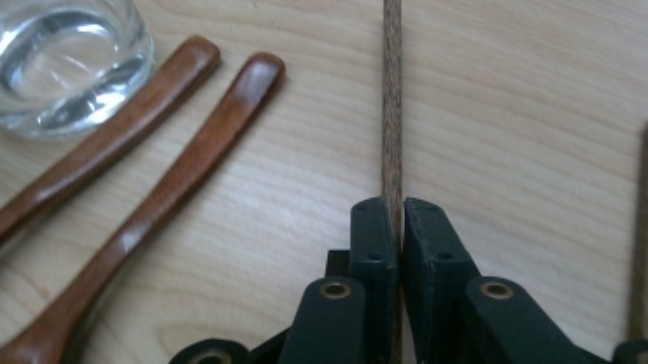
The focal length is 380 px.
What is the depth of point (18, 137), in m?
0.138
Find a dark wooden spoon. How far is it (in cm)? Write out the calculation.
Location: (193, 60)
Endpoints: (89, 135), (114, 162)
Apparent size = √((114 - 89)² + (162 - 135)²) = 37 px
Physical size ≈ 1.3 cm
Distance = focal length × physical size / apparent size = 380 × 1.3 / 37 = 13.4 cm
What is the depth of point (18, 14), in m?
0.145
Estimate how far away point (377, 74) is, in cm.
14.6
